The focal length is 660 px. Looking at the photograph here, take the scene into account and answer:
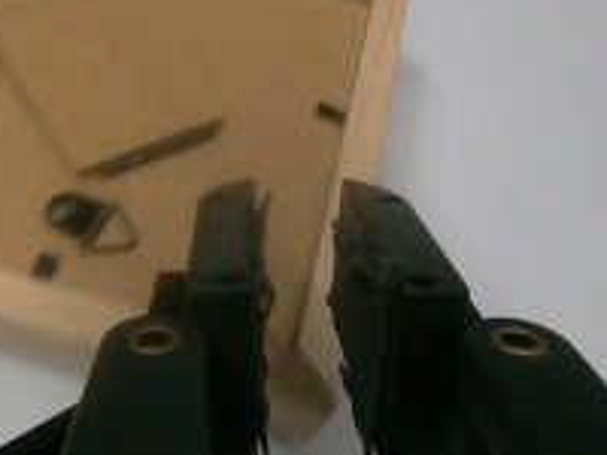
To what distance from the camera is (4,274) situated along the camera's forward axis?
119 mm

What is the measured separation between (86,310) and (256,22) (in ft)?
0.296

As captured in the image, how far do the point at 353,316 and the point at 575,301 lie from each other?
0.106 meters

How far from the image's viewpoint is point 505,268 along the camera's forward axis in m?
0.174

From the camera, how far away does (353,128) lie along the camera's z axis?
15.0 cm

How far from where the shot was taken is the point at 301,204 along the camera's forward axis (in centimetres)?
13.7

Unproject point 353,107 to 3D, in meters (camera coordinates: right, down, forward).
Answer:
(0.011, -0.028, 0.153)

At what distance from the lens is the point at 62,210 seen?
0.423 feet

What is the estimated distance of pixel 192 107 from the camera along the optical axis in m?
0.145

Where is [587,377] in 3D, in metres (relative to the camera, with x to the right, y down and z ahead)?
(0.028, 0.015, 0.069)

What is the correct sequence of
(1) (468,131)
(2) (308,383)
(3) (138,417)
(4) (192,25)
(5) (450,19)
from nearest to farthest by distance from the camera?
(3) (138,417)
(2) (308,383)
(4) (192,25)
(1) (468,131)
(5) (450,19)

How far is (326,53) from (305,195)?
0.143 ft

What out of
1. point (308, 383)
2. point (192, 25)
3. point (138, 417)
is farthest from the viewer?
point (192, 25)

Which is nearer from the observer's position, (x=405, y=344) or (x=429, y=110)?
(x=405, y=344)

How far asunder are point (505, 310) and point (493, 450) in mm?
107

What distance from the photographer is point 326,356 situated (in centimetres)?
10.8

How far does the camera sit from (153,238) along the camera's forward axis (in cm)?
12.3

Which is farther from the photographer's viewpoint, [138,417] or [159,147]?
[159,147]

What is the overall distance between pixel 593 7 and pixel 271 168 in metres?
0.152

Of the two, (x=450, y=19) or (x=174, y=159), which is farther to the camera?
(x=450, y=19)

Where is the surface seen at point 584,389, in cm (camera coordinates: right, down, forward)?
(2.7, 1.6, 6.7)

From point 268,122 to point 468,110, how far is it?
0.249ft

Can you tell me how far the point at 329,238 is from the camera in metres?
0.125
